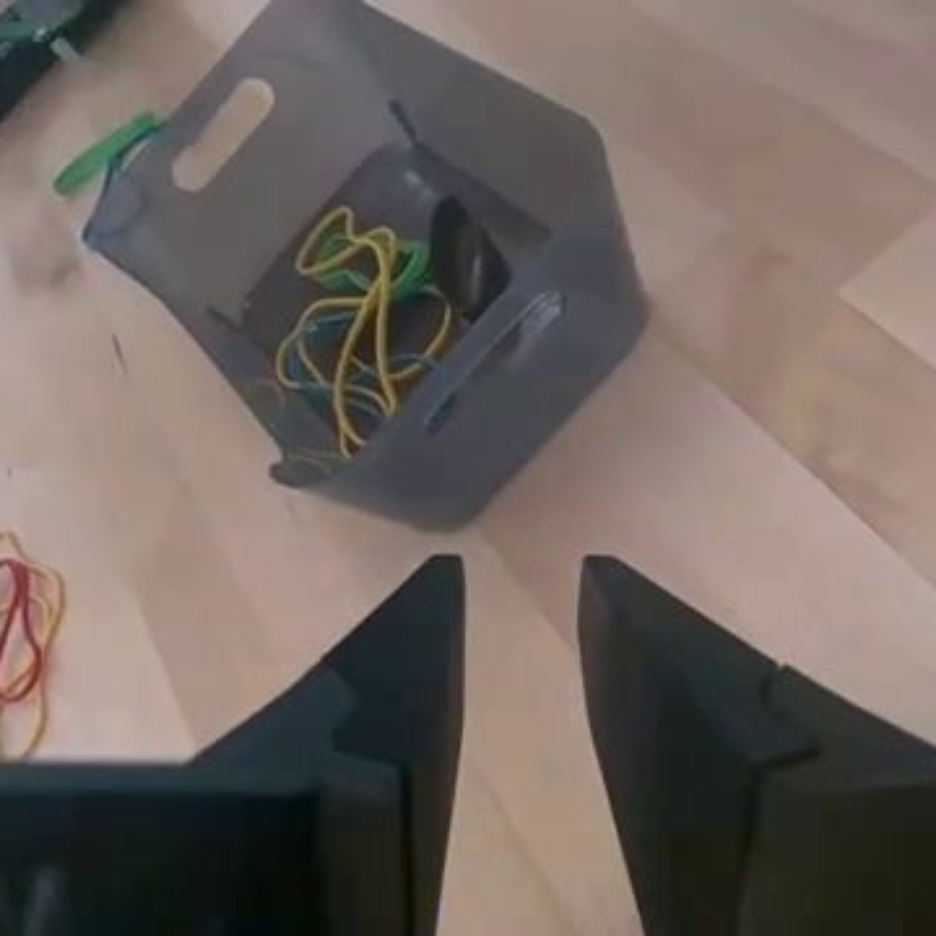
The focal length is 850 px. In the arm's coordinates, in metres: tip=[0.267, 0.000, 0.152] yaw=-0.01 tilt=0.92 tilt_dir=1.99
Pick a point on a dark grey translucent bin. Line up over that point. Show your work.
Dark grey translucent bin: pixel (396, 131)
Where the gripper would land: (757, 752)
Gap right in the image ≈ -0.113 m
Gap up in the image ≈ 0.276 m
Image right, in the arm's axes = (cos(yaw), sin(yaw)) = (cos(-0.01), sin(-0.01)) = (1.000, -0.010)
Image up, in the arm's axes = (-sin(yaw), cos(yaw)) = (0.010, 1.000)
Move = gap right · image right + gap up · image up = -0.113 · (1.000, -0.010) + 0.276 · (0.010, 1.000) = (-0.110, 0.277) m
Target = tip + move = (0.267, 0.000) + (-0.110, 0.277) = (0.157, 0.277) m
Length of the move = √((-0.110)² + 0.277²) = 0.298 m
Lined up to begin with (within 0.02 m)? 0.298 ≥ 0.02, so no
